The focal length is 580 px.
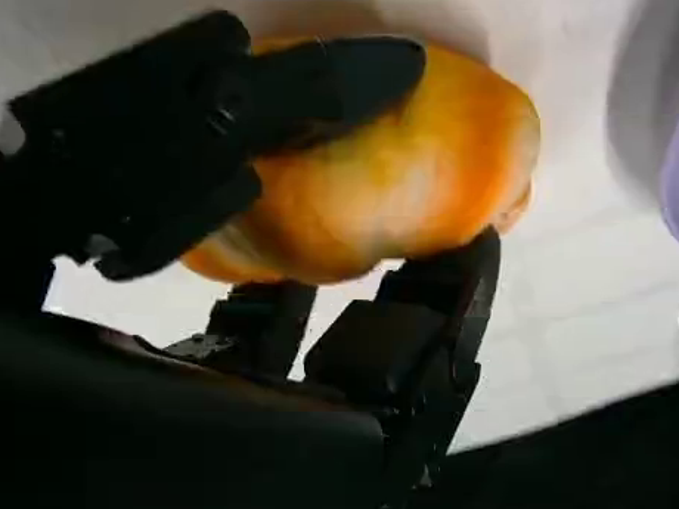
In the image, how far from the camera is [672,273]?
0.903ft

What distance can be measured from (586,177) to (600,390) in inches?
10.52

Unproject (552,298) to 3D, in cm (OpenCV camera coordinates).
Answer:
(10.8, 2.2, 28.4)

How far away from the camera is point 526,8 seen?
0.147m

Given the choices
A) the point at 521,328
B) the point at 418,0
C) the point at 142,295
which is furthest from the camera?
the point at 521,328

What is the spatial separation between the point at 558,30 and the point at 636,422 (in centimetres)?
70.0

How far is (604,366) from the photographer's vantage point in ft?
1.227

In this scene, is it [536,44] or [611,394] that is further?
[611,394]

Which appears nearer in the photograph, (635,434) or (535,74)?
(535,74)

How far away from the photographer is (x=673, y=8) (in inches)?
5.92

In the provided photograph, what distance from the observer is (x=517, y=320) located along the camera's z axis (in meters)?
0.300

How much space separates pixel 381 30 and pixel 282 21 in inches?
0.98

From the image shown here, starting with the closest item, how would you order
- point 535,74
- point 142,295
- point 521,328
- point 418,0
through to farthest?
point 418,0, point 535,74, point 142,295, point 521,328

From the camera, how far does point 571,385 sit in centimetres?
39.8

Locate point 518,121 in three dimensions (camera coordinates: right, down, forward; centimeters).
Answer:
(4.2, -3.1, 13.2)

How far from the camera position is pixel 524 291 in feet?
0.902

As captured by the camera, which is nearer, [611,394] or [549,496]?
[611,394]

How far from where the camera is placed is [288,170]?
103 mm

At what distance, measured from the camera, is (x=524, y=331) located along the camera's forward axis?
0.312 meters

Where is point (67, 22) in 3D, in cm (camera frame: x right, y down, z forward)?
(-6.2, -5.3, 14.0)

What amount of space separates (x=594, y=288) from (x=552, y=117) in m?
0.131

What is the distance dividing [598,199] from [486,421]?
27.0 centimetres
